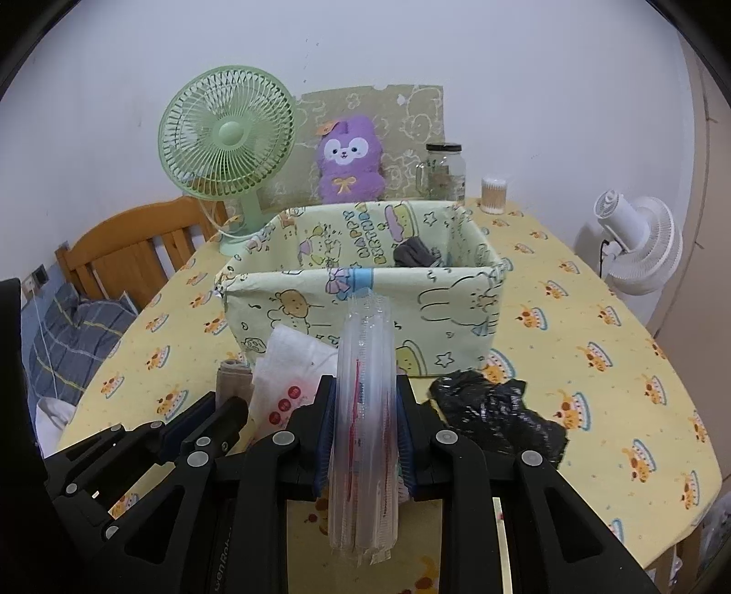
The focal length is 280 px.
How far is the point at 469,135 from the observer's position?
51.8 centimetres

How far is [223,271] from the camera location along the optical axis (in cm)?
18.4

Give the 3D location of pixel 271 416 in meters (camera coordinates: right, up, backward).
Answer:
(-0.058, -0.065, -0.164)

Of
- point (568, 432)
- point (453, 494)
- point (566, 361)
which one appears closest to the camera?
point (453, 494)

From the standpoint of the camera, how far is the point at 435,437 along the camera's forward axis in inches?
2.96

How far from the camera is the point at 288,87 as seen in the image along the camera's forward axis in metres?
0.458

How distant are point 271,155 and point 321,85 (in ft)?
0.902

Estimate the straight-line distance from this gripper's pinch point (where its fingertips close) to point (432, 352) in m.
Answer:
0.081

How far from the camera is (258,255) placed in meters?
0.233

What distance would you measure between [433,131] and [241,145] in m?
0.423

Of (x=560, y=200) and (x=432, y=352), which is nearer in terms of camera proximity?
(x=432, y=352)

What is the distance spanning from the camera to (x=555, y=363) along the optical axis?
0.679ft

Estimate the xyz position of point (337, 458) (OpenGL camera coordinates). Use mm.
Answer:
(-9, -51, -90)

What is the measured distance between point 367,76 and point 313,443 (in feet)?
2.174

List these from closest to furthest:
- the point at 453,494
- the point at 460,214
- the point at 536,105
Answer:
the point at 453,494 < the point at 460,214 < the point at 536,105

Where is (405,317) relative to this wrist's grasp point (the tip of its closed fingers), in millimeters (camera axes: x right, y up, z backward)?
(26, 34, -47)

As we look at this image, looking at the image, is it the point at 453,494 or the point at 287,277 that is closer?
the point at 453,494

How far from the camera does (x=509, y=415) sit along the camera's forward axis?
0.141m

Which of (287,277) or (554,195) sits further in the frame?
(554,195)

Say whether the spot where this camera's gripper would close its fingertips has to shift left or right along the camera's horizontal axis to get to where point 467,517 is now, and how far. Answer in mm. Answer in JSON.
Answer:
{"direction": "right", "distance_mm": 21}

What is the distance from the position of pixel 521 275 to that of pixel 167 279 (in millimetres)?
964

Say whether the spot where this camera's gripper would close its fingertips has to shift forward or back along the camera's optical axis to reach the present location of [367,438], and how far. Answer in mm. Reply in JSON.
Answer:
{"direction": "back", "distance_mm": 42}

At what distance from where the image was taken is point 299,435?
7.8 centimetres

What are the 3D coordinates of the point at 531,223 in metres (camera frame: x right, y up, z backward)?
(0.332, 0.177, -0.464)

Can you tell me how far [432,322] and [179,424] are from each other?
6.24 inches

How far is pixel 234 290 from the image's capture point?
0.171 meters

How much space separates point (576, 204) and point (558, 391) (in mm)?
702
